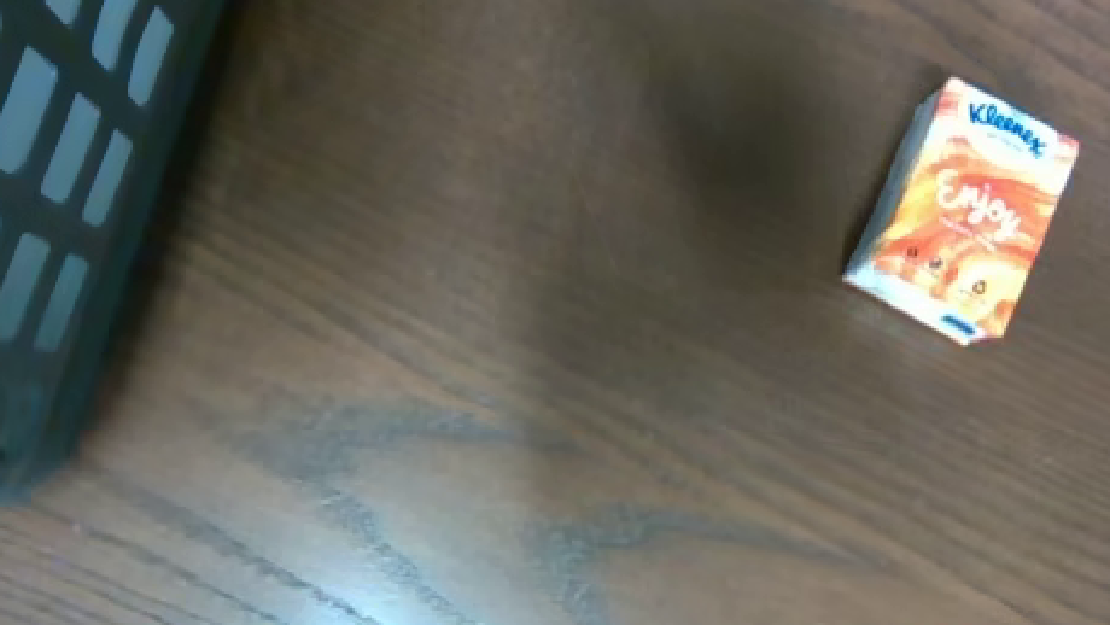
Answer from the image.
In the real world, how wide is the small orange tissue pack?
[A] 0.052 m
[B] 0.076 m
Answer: [A] 0.052 m
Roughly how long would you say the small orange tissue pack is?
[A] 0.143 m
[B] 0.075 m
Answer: [B] 0.075 m
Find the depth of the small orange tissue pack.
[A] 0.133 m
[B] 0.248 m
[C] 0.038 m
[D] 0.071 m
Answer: [B] 0.248 m
